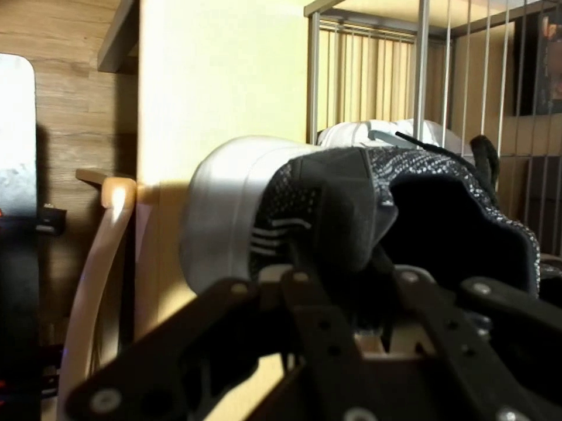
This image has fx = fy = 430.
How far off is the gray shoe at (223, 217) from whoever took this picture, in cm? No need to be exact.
17 cm.
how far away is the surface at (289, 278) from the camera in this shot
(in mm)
127 mm.
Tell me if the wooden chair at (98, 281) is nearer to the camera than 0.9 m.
Yes.
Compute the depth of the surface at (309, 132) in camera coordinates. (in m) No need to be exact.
0.65 m.
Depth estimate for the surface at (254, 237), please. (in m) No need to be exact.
0.16 m.
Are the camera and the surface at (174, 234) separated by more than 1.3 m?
No.
